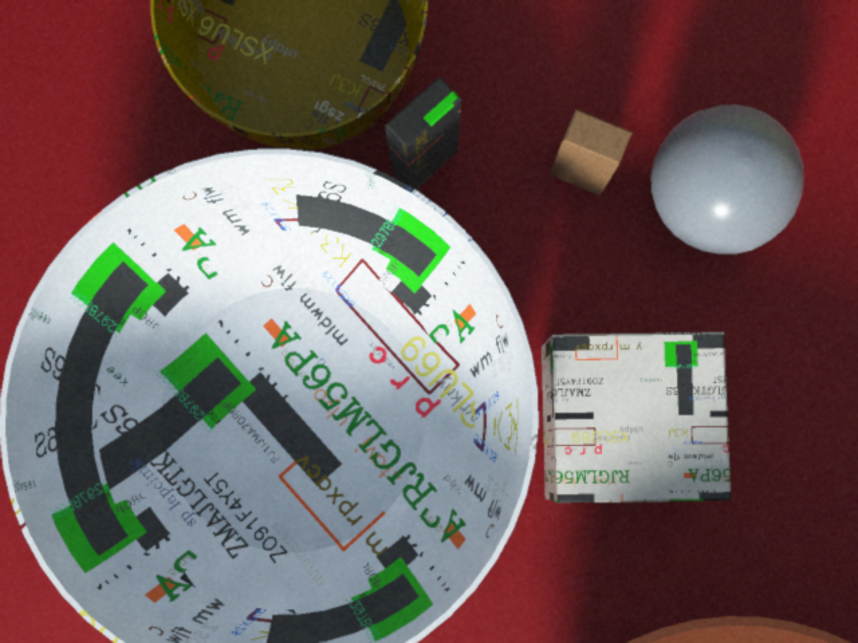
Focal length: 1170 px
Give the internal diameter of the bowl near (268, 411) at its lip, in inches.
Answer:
roughly 7 inches
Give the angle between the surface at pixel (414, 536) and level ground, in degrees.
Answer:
roughly 46°
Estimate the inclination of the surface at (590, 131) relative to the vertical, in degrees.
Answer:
roughly 90°
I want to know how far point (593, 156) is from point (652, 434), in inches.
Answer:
roughly 4 inches
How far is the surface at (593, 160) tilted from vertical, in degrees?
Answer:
roughly 1°
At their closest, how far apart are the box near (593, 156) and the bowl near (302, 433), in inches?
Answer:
roughly 2 inches
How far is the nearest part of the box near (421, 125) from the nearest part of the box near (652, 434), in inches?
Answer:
roughly 3 inches
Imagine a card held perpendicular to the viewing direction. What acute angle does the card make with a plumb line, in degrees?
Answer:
roughly 83°
